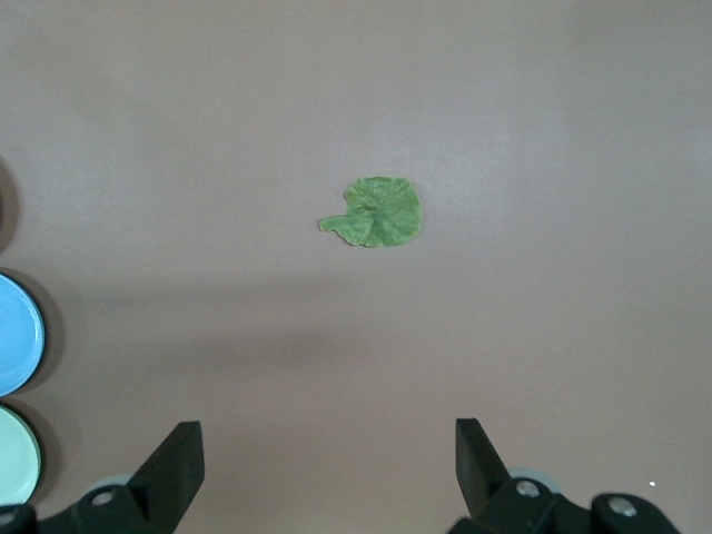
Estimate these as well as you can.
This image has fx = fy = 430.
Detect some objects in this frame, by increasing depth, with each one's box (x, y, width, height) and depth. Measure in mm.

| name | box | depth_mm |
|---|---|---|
| green leaf | [319, 177, 103, 71] | 626 |
| blue plastic plate | [0, 275, 44, 121] | 637 |

